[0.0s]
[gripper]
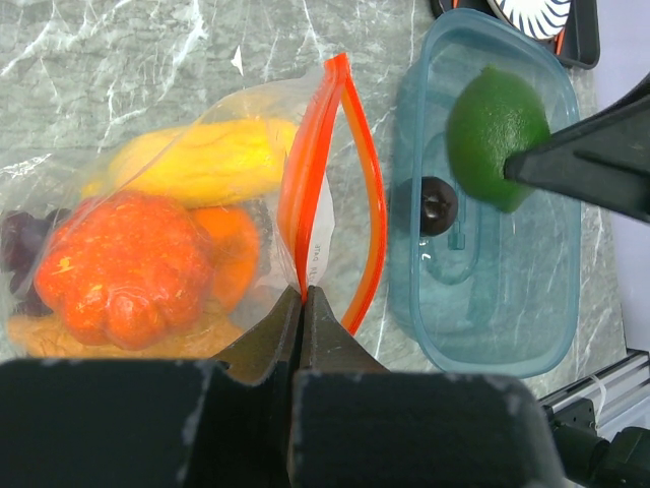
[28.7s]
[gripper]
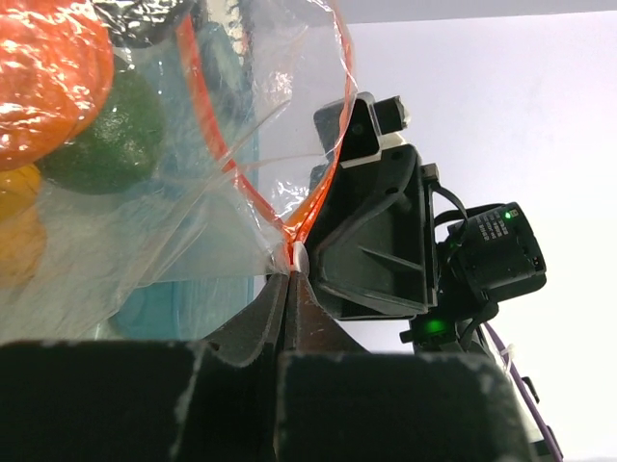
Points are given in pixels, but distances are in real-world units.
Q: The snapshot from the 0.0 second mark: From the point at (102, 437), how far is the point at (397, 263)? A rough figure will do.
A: ~40 cm
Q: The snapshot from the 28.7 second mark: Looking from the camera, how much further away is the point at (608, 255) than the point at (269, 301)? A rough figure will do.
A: ~66 cm
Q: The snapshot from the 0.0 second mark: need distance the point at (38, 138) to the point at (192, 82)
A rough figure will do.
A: ~12 cm
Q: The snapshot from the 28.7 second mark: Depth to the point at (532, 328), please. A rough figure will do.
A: ~78 cm
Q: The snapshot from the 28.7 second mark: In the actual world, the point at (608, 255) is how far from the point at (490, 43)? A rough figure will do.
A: ~50 cm
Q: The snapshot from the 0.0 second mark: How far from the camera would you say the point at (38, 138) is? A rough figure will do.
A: ~28 cm
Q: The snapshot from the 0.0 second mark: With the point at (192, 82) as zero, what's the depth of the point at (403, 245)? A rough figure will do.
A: ~9 cm
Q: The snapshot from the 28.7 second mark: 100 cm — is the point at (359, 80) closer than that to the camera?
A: yes
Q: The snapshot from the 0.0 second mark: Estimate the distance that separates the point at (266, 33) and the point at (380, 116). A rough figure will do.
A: ~14 cm
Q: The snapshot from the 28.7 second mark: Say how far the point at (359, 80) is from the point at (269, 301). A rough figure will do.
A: ~80 cm
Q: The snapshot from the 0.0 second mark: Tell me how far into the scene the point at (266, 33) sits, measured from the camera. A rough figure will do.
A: ~37 cm
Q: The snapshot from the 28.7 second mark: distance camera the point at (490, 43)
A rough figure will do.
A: ~78 cm
